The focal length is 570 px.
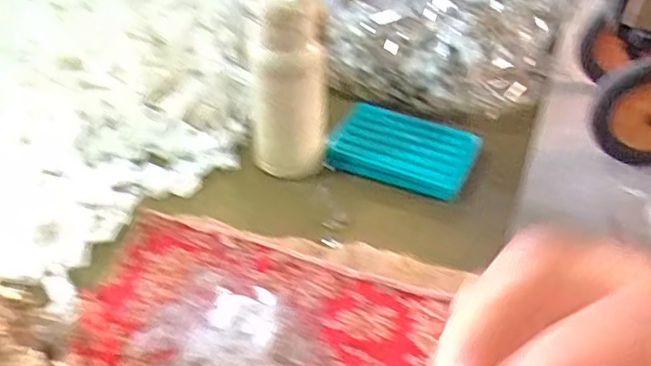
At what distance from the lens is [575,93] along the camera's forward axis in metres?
2.052

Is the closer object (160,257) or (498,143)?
(160,257)

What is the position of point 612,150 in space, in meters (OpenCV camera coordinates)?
(0.849, -0.096, 1.700)

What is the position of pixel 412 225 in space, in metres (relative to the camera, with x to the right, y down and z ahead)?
(0.078, 0.038, 0.511)

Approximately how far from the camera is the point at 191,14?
0.662 metres

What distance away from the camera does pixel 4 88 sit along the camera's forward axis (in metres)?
0.590

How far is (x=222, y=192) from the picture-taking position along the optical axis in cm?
53.8

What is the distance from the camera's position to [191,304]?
42.4 centimetres

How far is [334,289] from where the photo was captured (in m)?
0.435

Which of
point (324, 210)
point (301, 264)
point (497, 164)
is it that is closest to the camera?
point (301, 264)

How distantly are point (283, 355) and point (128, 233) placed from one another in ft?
0.599

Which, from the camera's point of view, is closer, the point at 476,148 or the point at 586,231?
the point at 476,148

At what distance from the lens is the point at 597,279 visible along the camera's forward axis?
143 mm

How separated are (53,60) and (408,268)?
444mm

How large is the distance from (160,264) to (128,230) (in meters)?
0.054

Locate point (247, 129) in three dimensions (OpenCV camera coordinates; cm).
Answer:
(-8.1, -5.6, 59.9)

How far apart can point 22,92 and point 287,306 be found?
376 millimetres

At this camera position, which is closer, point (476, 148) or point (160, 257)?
point (160, 257)

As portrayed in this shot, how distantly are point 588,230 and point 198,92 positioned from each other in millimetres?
1169

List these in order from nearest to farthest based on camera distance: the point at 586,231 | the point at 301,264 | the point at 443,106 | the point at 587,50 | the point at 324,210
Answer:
the point at 301,264 → the point at 324,210 → the point at 443,106 → the point at 586,231 → the point at 587,50

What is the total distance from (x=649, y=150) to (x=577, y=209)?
281 millimetres

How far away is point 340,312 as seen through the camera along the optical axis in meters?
0.418

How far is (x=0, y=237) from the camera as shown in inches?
18.65
